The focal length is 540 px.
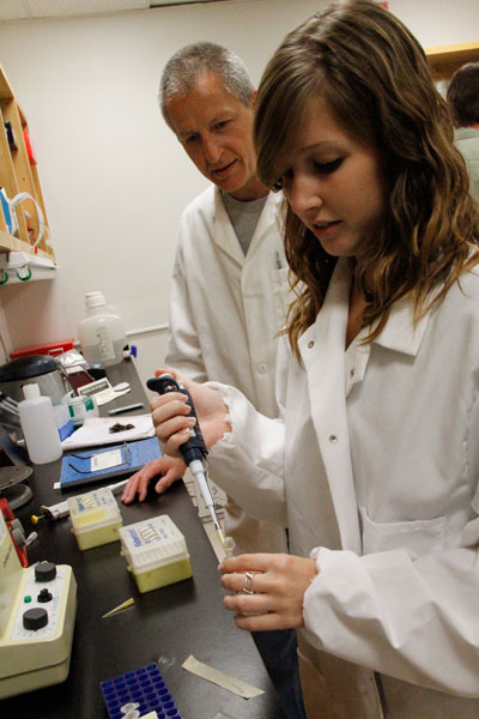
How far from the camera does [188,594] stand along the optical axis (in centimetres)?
99

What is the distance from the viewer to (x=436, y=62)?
379cm

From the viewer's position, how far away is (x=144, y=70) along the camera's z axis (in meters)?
3.45

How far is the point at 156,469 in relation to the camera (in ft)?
4.74

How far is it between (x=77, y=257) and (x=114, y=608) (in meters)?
2.93

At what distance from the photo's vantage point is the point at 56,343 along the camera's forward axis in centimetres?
354

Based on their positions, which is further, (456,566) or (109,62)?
(109,62)

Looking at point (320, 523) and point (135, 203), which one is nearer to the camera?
point (320, 523)

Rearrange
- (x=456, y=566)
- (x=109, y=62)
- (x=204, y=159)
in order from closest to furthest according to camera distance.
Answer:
(x=456, y=566)
(x=204, y=159)
(x=109, y=62)

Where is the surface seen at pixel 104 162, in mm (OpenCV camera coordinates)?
(-865, -1265, 3490)

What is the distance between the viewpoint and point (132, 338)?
373 cm

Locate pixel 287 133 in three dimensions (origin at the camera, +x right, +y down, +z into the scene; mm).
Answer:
(74, -347, 835)

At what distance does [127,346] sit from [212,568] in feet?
8.00

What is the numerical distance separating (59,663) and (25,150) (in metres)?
2.63

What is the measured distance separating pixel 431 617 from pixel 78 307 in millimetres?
3276

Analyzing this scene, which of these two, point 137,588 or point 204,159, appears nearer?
point 137,588

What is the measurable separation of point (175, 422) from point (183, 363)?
3.01 feet

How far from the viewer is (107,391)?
8.16 ft

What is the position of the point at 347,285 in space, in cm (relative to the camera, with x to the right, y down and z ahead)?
(21, -14, 104)

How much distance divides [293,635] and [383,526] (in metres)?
0.96

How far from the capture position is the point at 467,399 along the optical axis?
76cm

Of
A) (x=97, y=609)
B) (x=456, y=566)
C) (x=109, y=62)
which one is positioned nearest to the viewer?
(x=456, y=566)

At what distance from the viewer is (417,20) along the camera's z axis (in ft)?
12.5
